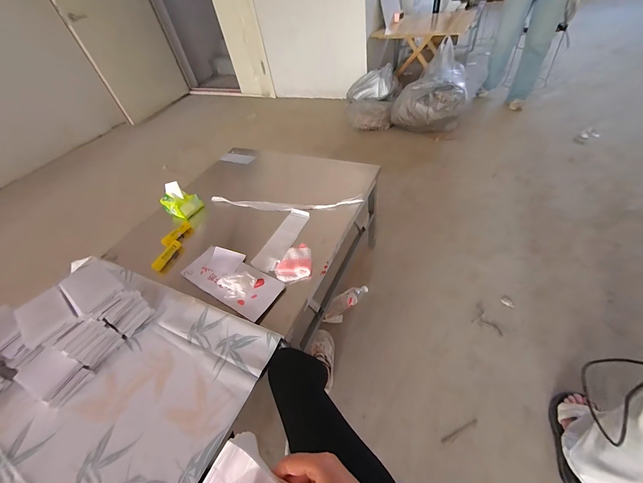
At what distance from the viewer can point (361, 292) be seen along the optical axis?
1.296 m

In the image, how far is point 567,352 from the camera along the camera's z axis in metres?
1.133

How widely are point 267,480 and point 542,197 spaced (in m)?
1.940

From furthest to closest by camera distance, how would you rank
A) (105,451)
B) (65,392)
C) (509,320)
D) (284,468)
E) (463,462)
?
1. (509,320)
2. (463,462)
3. (65,392)
4. (105,451)
5. (284,468)

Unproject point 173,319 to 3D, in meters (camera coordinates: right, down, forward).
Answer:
(-0.395, 0.209, 0.738)

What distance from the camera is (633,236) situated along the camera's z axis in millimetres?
1431

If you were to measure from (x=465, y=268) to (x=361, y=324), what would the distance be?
57.7 centimetres

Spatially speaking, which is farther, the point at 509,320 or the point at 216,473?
the point at 509,320

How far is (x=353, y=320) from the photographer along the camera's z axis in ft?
3.997

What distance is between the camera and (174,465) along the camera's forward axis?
52.6 cm

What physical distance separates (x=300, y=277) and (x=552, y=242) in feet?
4.401

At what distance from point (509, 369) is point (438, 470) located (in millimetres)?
442

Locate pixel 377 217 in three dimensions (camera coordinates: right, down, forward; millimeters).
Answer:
(322, -136, 1582)

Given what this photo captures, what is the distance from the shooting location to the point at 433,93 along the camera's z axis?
213.3 cm

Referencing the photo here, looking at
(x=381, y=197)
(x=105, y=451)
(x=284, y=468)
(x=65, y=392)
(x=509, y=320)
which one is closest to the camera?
(x=284, y=468)

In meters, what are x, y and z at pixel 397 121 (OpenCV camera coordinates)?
(0.657, -1.035, 2.396)

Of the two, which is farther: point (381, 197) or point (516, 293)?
point (381, 197)

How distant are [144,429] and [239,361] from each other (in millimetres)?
218

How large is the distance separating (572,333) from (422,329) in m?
0.602

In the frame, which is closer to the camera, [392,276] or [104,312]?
[104,312]

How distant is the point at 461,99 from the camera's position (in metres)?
2.095

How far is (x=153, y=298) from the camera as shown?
2.695 ft

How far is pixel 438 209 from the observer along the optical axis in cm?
159.4
